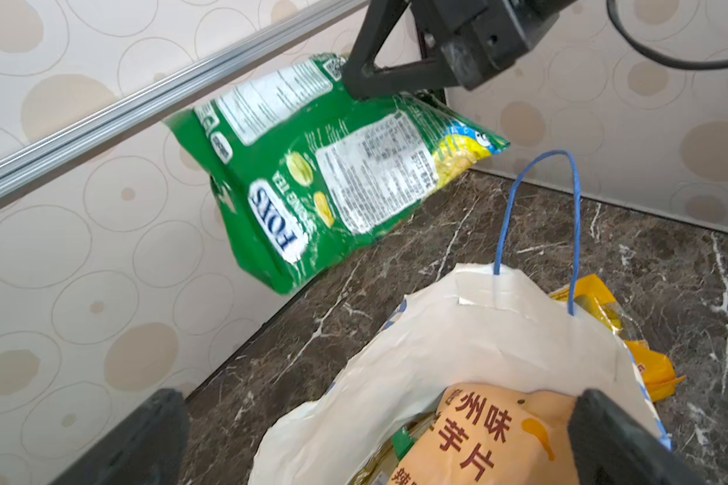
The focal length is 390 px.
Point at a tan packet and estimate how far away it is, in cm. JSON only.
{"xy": [486, 477], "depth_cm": 35.7}
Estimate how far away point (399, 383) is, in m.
0.435
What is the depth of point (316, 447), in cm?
36.8
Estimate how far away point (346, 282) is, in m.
0.762
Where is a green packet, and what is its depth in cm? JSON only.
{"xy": [323, 166], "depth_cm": 21.1}
